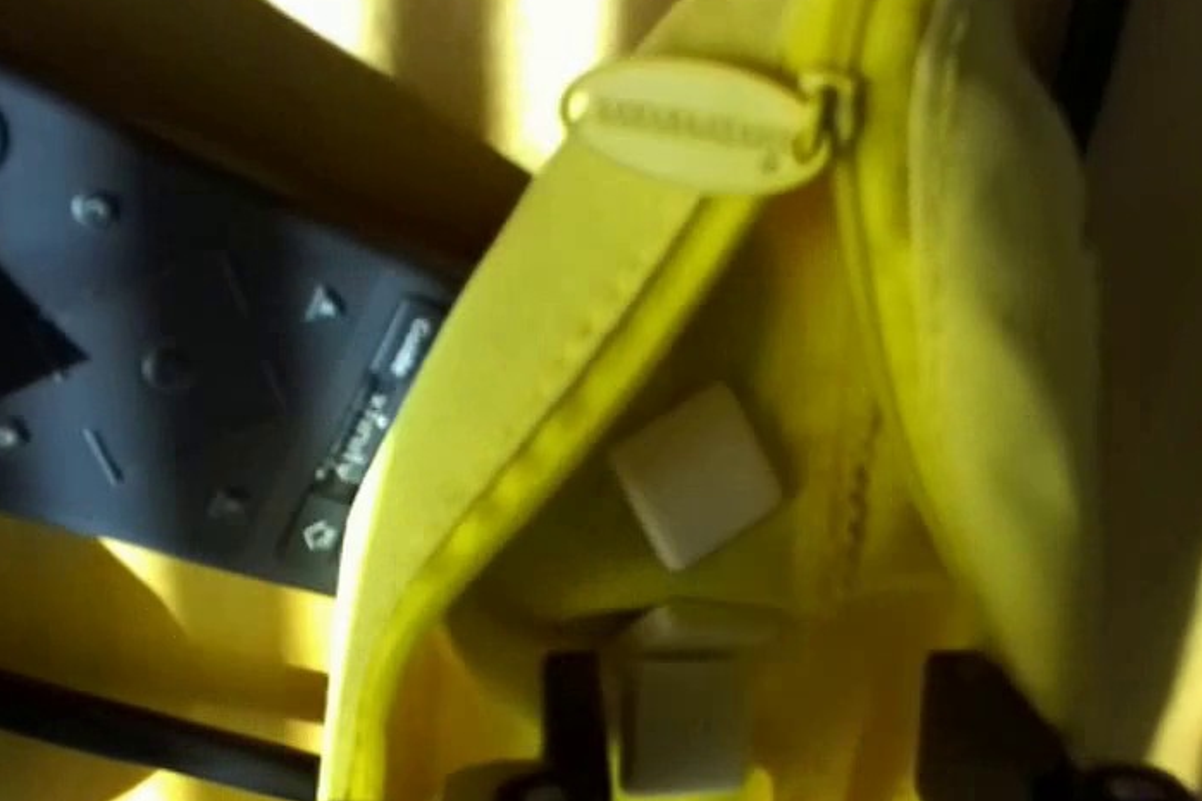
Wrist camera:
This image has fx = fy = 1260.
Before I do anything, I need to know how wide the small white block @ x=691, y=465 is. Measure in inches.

Around 0.7 inches

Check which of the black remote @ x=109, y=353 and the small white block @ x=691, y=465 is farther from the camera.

The small white block

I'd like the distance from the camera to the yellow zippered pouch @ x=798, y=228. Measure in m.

Around 0.140 meters

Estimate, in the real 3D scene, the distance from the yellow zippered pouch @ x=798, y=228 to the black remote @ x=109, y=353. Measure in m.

Around 0.076 meters

